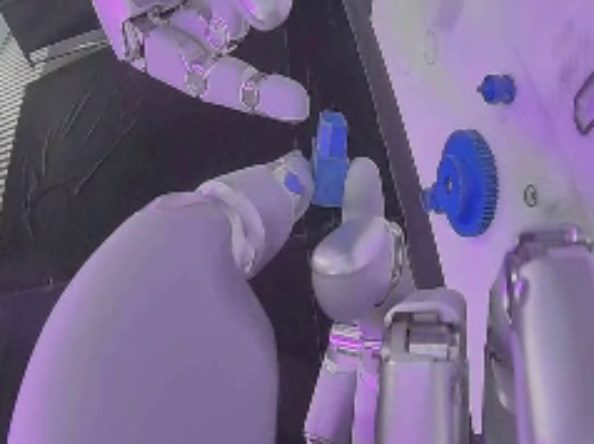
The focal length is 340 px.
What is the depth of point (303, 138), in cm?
86.6
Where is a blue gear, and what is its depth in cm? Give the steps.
Pixel: (465, 183)
Endpoints: (451, 226), (485, 141)
Apparent span = sqrt((485 - 451)^2 + (226 - 141)^2) = 92 px
True span ≈ 5.1 cm
Depth = focal length * true span / apparent span = 340 * 5.1 / 92 = 18.8 cm
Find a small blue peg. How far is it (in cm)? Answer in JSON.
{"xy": [497, 91], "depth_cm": 15.7}
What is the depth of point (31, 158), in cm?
101.3
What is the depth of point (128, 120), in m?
0.996
